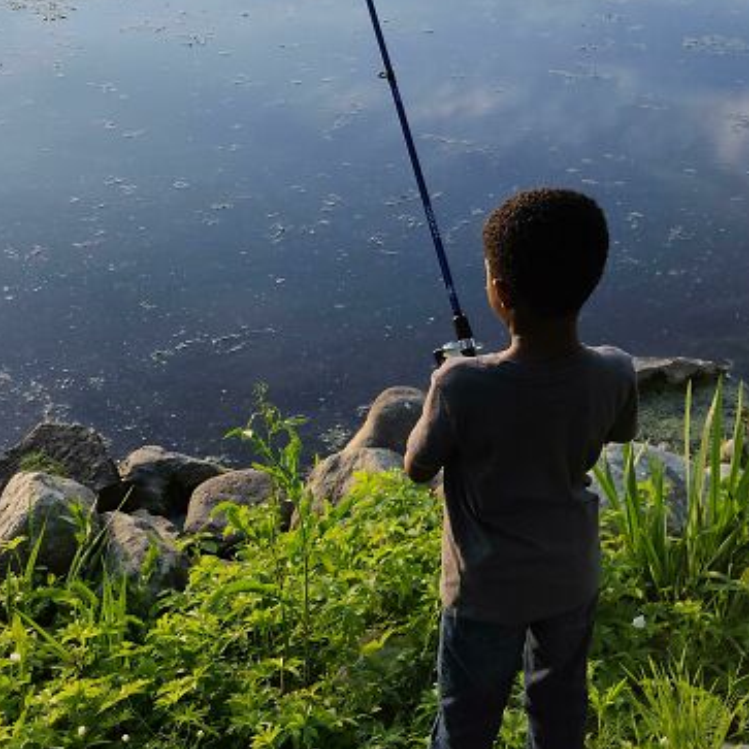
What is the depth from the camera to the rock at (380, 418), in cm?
420.3
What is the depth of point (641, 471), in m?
3.83
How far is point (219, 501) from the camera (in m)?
4.00
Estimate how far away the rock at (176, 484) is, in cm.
415.2
